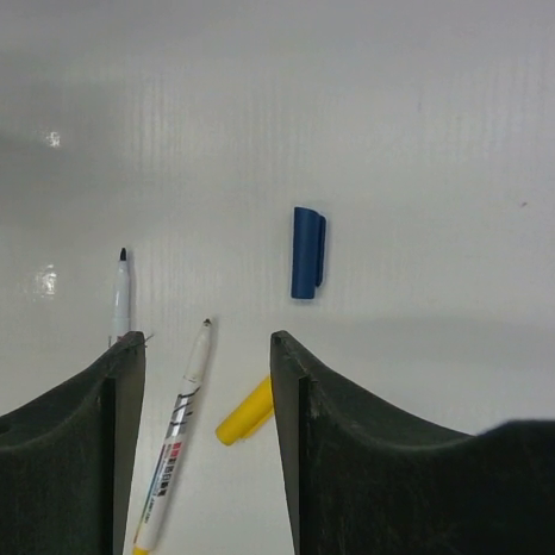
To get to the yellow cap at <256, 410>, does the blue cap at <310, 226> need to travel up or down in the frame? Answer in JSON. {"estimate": "down"}
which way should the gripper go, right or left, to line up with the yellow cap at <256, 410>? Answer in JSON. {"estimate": "right"}
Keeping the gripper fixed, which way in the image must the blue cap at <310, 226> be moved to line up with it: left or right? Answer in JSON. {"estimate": "left"}
